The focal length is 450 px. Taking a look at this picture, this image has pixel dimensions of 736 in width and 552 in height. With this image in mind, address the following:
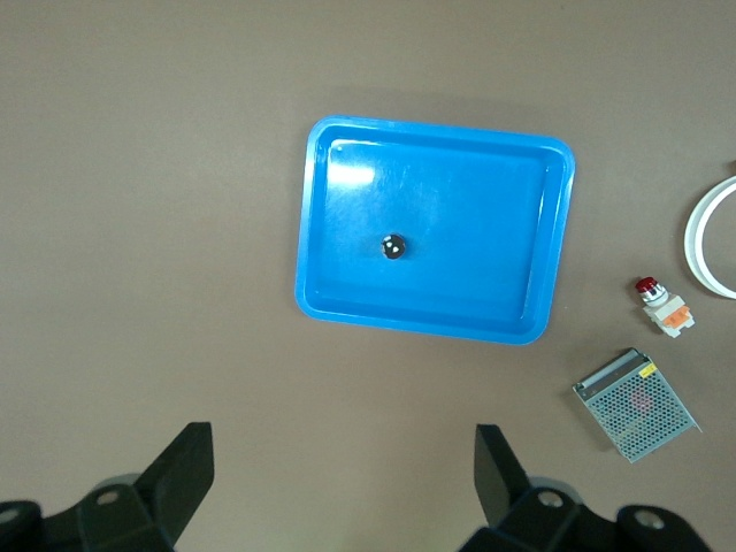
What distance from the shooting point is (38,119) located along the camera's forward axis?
2.006 ft

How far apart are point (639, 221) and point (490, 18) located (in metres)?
0.322

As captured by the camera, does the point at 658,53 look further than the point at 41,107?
No

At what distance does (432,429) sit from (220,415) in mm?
316

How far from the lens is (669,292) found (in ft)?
1.934

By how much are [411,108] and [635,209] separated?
1.049 ft

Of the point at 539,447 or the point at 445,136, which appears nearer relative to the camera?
the point at 445,136

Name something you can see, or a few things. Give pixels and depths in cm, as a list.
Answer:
- blue tray (432, 253): 60.2 cm

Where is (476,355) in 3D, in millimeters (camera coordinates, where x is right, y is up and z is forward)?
(147, -105, 622)

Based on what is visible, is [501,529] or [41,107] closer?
[501,529]

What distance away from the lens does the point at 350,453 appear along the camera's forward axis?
66.0 cm

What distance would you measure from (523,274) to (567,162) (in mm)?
151

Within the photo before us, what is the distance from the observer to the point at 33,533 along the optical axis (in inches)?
3.81

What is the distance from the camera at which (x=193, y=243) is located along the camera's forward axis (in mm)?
624

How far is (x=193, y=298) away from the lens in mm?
638

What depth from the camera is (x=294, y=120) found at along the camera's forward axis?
23.13 inches

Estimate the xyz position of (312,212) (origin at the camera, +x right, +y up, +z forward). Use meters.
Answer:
(-0.077, 0.090, 0.581)

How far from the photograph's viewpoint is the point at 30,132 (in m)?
0.615
